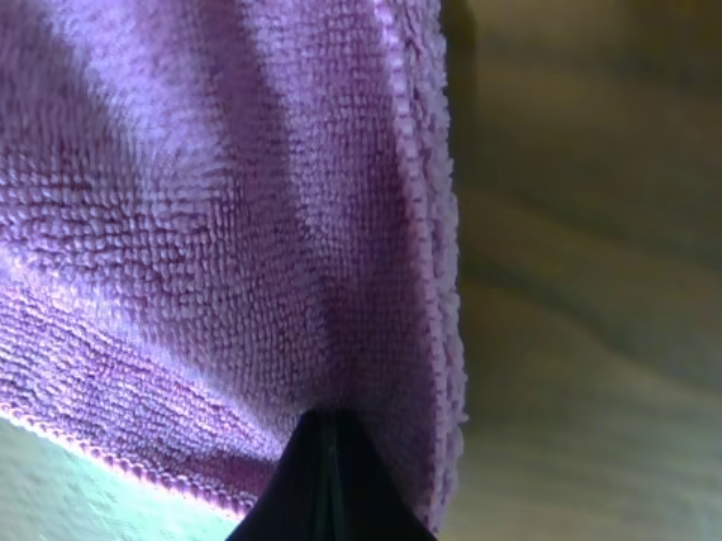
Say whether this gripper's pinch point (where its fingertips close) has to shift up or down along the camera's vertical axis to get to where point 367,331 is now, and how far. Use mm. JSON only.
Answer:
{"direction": "up", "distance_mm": 23}

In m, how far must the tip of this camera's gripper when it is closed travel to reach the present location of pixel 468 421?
0.029

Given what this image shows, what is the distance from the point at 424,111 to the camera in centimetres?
7.8

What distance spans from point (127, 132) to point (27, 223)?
23 millimetres

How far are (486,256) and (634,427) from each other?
0.045 meters

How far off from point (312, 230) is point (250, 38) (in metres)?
0.033

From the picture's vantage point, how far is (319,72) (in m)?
0.078

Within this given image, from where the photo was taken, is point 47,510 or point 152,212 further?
point 47,510

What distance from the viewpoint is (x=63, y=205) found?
0.261ft

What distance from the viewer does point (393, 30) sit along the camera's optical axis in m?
0.075

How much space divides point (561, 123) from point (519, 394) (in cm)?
4.9

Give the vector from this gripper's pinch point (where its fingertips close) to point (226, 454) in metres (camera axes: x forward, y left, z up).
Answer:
(0.002, 0.020, -0.003)

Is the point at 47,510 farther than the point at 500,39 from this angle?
Yes

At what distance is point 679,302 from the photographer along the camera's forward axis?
9.0cm

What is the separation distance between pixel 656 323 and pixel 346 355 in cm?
5.6

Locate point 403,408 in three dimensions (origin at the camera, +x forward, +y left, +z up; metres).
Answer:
(0.091, -0.008, -0.025)

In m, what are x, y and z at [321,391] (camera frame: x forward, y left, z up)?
(0.091, 0.008, -0.023)

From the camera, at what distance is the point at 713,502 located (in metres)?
0.102

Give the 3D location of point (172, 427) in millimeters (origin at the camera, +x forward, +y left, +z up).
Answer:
(94, 38, -31)

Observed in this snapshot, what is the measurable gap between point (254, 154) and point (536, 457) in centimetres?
7.9

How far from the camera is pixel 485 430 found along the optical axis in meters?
0.098

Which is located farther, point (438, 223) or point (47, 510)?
point (47, 510)

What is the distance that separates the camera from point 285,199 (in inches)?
3.30

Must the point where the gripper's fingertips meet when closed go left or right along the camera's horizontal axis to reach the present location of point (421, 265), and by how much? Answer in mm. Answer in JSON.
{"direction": "right", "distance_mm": 18}

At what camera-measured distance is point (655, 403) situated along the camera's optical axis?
0.096 meters
